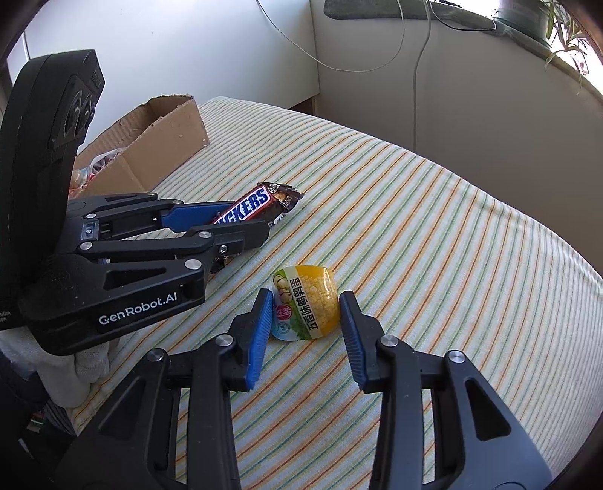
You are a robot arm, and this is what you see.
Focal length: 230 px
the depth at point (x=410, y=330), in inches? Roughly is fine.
4 in.
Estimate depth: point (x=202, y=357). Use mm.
64 mm.
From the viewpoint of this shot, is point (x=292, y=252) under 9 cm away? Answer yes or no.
No.
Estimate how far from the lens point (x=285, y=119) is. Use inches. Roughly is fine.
10 in.
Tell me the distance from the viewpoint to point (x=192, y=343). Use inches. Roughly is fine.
5 in.
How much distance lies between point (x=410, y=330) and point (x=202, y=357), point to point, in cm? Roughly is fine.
10 cm.
